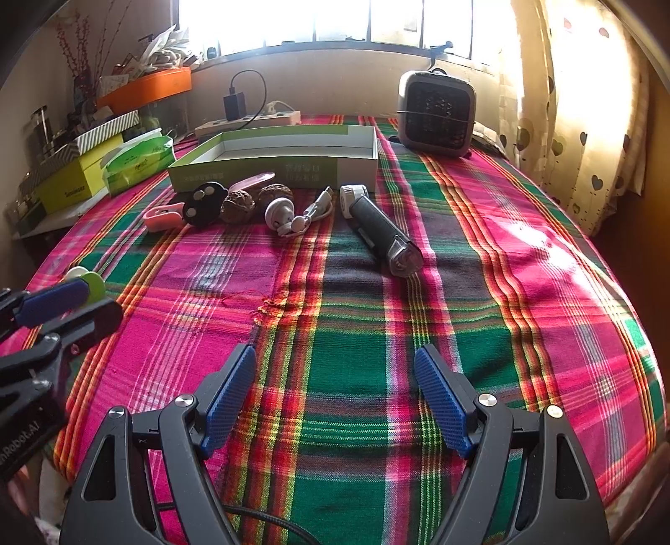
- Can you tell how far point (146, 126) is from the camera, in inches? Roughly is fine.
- around 17 inches
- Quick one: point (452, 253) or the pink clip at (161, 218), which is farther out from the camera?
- the pink clip at (161, 218)
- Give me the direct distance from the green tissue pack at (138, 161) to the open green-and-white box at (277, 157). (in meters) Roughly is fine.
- around 0.29 meters
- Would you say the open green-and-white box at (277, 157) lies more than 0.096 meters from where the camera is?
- yes
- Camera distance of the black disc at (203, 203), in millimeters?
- around 203 millimeters
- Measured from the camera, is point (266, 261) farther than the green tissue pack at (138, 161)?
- no
